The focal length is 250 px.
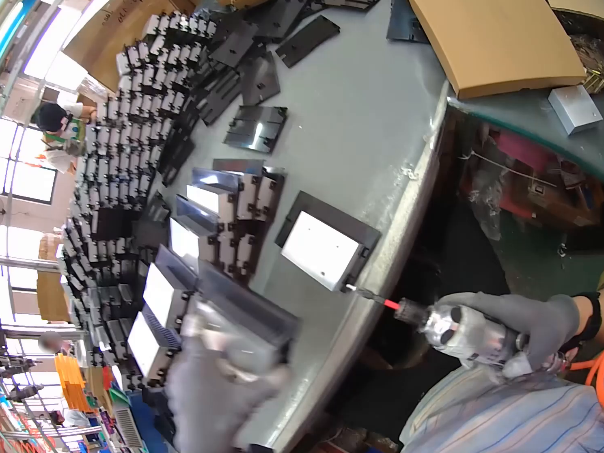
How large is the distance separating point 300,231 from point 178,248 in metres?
0.179

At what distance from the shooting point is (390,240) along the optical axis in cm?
29.1

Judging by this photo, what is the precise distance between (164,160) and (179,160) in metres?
0.091

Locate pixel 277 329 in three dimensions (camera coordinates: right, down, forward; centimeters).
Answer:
(-2.0, 8.6, 19.7)

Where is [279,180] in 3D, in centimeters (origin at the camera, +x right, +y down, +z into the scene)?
(-3.4, -6.8, 36.6)

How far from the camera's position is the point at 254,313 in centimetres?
20.4

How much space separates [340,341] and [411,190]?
21.5 centimetres

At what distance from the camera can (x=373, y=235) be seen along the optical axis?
288mm

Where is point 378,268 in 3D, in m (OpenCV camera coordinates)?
(0.094, 0.052, 0.292)

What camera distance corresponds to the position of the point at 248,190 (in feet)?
1.075

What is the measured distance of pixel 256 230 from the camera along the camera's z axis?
0.369 meters

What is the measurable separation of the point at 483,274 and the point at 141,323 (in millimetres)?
642

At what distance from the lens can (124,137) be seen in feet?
1.607

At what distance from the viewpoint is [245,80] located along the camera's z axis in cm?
45.0

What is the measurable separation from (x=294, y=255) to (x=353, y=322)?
11.6cm

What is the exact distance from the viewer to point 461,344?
144 mm

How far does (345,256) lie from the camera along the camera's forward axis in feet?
0.889
